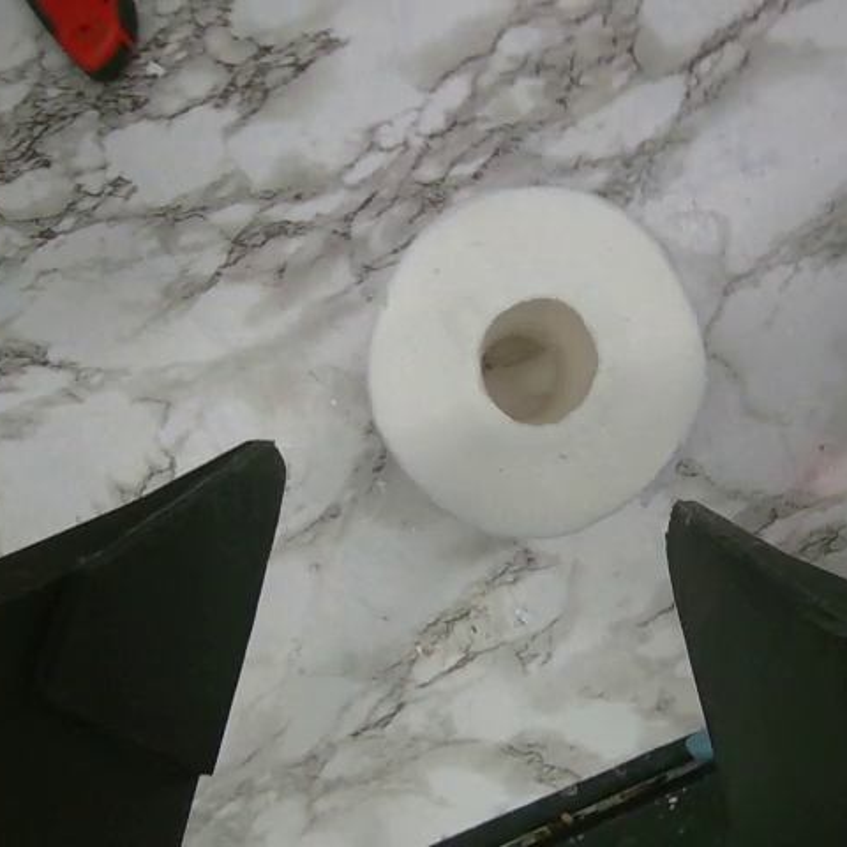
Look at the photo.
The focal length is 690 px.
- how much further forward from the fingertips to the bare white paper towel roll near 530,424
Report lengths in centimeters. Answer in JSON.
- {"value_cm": 6.3}
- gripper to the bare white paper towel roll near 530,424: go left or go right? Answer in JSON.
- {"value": "right"}
